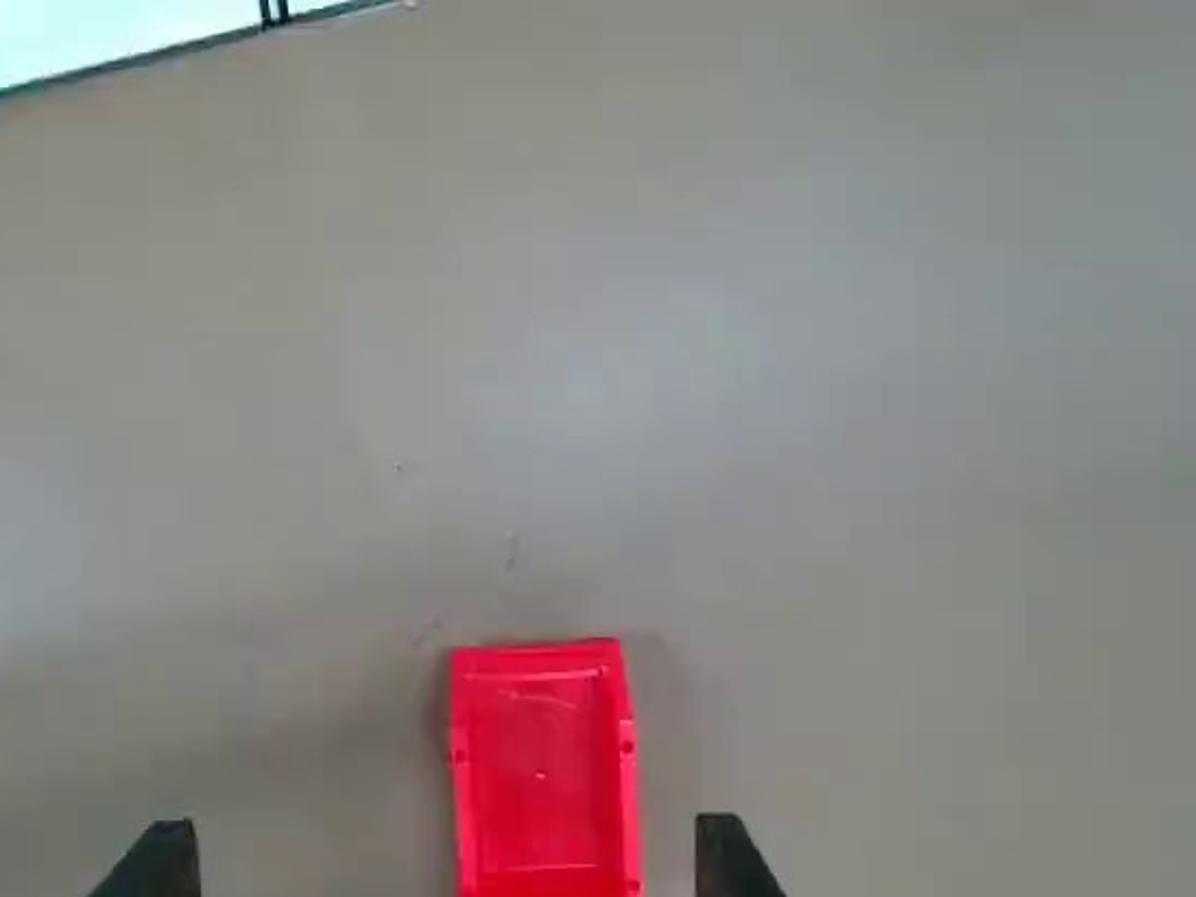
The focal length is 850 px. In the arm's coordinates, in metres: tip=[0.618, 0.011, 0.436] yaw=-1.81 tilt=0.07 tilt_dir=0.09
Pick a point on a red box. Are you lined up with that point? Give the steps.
Red box: at (546, 788)
Spot straight below the gripper: (504, 576)
Offset right in the picture ≈ 0.028 m
Offset up in the picture ≈ -0.143 m
Picture right, in the arm's axes = (cos(yaw), sin(yaw)) = (cos(-1.81), sin(-1.81)) = (-0.237, -0.972)
Picture up, in the arm's axes = (-sin(yaw), cos(yaw)) = (0.972, -0.237)
Move = offset right × picture right + offset up × picture up = 0.028 × (-0.237, -0.972) + (-0.143) × (0.972, -0.237) = (-0.146, 0.007) m
Target = tip + move = (0.618, 0.011) + (-0.146, 0.007) = (0.472, 0.018) m
Length of the move = √((-0.146)² + 0.007²) = 0.146 m
Lined up (within 0.02 m)? 0.146 ≥ 0.02, so no
